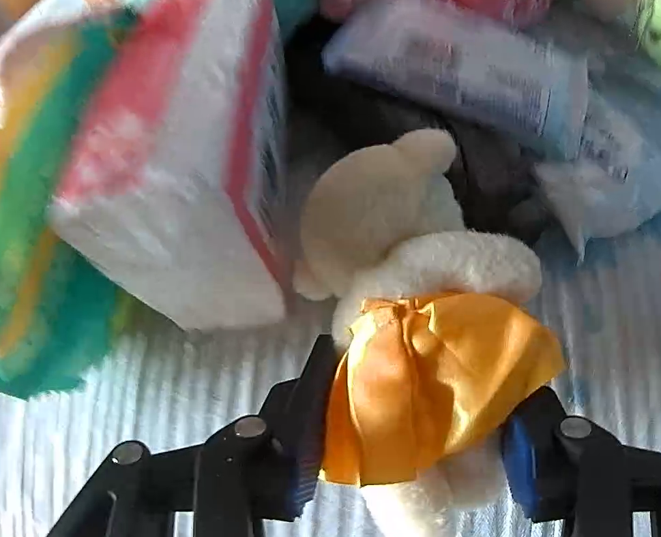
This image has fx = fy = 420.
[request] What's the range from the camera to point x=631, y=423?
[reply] 13.9 centimeters
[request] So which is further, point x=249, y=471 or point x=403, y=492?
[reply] point x=403, y=492
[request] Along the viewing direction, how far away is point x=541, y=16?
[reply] 22.3 centimeters
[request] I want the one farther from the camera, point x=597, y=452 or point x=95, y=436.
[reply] point x=95, y=436
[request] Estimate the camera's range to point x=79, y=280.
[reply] 13.4 centimeters
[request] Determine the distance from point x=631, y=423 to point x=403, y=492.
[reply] 12.1 centimeters
